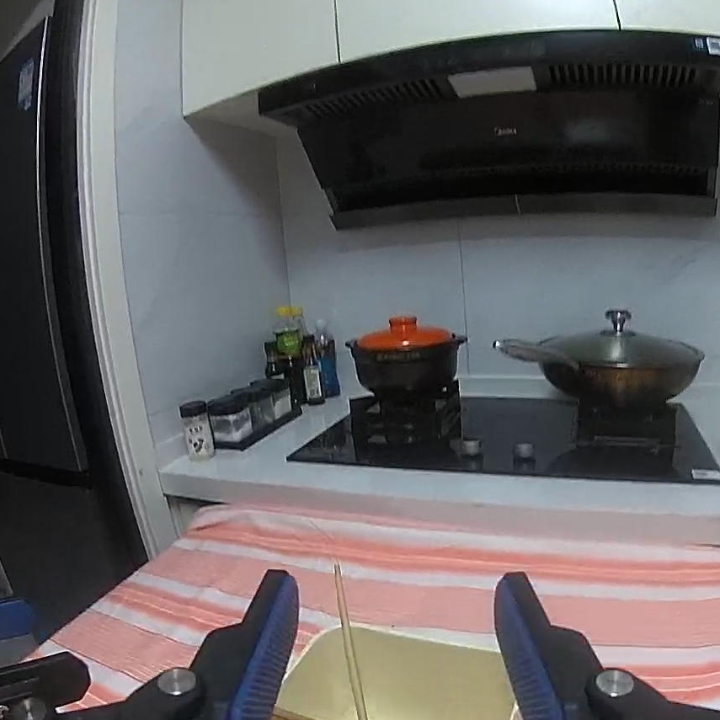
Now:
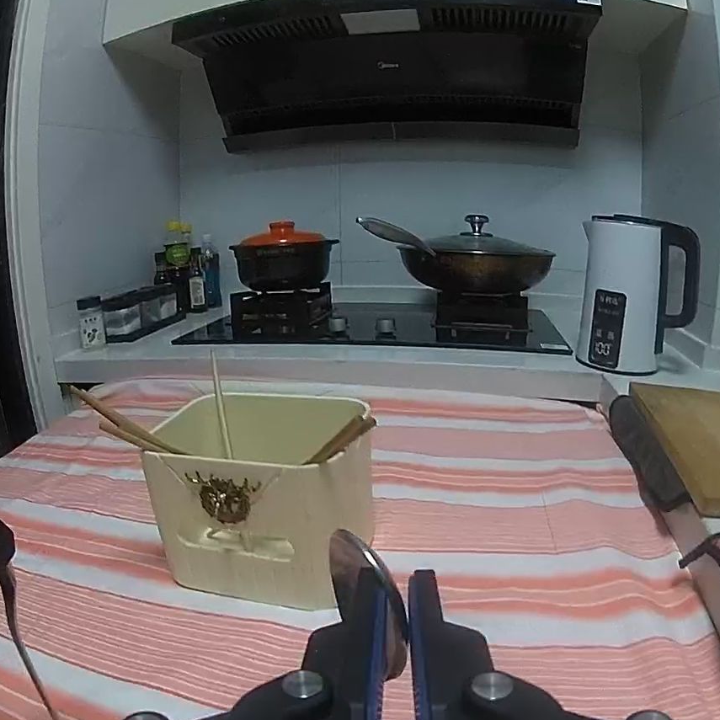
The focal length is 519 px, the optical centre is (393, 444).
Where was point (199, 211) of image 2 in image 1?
[309, 293]
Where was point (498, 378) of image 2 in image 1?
[649, 525]
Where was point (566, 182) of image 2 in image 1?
[704, 256]
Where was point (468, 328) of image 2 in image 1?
[612, 444]
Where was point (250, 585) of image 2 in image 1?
out of view
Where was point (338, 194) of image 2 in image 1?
[461, 275]
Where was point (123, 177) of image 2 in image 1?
[223, 262]
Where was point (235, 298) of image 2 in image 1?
[355, 403]
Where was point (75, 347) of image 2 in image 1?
[181, 454]
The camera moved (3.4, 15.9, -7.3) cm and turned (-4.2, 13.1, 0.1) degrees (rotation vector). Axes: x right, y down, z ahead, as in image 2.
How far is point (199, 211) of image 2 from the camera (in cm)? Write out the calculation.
Match in image 1: (309, 293)
Lens distortion: too large to triangulate
Depth by eye ≈ 129.3 cm
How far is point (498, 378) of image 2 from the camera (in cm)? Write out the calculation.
Match in image 1: (649, 525)
Lens distortion: too large to triangulate
Depth by eye ≈ 77.3 cm
